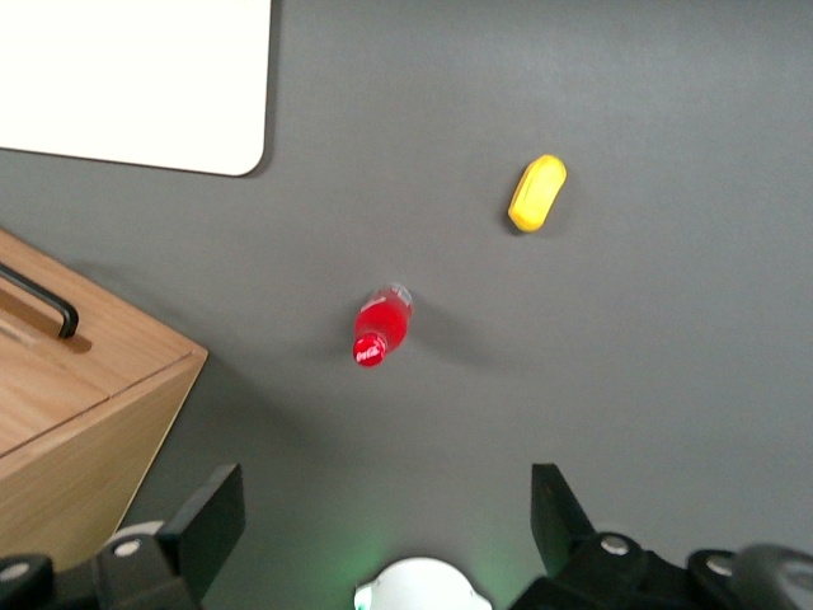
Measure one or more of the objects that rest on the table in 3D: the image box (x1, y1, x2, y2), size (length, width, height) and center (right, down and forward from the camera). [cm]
- red soda bottle: [353, 285, 412, 367], [4.6, 4.2, 18.1], [-2.0, 0.9, 49.3] cm

